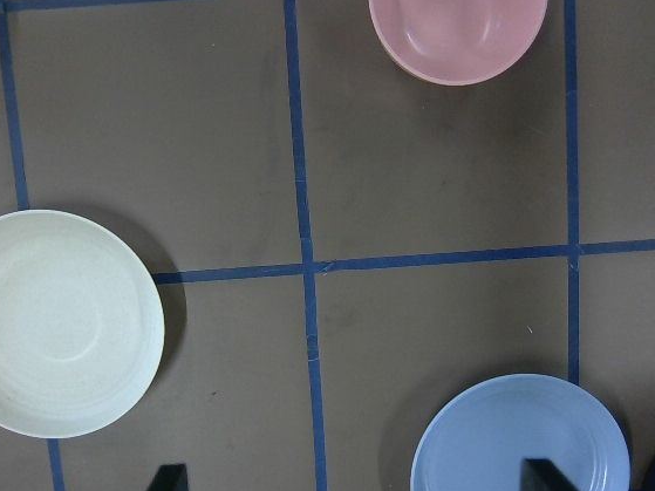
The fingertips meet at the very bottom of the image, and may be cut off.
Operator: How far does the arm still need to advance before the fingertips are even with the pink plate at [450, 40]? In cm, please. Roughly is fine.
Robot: 32
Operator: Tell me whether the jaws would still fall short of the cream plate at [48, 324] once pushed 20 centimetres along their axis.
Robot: yes
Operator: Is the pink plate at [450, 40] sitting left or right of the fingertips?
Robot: right
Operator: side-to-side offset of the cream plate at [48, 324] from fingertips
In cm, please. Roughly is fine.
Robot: left 25
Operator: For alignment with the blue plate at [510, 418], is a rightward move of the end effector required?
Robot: yes
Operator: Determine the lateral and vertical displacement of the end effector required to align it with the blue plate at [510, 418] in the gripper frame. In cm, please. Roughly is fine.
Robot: right 17; down 10
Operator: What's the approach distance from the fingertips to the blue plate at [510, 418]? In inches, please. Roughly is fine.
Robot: 13
